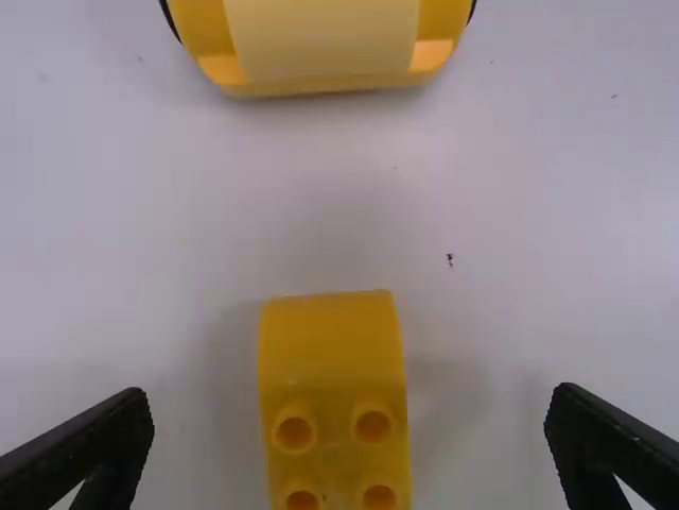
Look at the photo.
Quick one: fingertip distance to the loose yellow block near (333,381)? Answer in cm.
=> 1.5 centimetres
